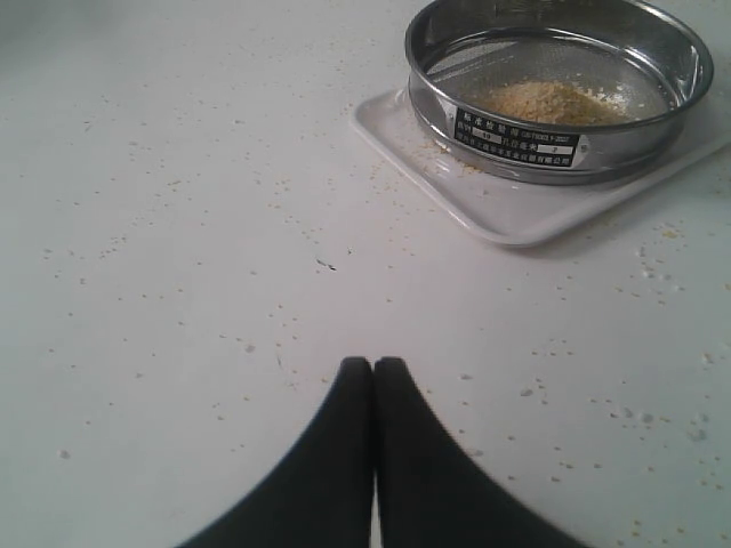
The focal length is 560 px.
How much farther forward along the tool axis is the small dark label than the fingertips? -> 0.243m along the approach axis.
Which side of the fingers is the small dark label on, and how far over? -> Something like 0.080m to the right.
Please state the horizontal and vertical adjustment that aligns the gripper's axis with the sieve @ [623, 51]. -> I'd say 0.200m to the right and 0.060m up.
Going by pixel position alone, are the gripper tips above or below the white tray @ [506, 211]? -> The gripper tips appear below the white tray @ [506, 211] in the 2D image.
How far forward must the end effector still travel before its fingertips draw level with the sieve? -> 0.366m in the pointing direction.
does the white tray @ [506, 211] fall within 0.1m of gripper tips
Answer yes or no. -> No.
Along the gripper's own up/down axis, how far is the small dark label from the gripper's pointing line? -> Go 0.014m up.
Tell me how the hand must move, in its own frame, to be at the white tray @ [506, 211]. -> You'd move 0.086m to the right, 0.028m down and 0.230m forward.
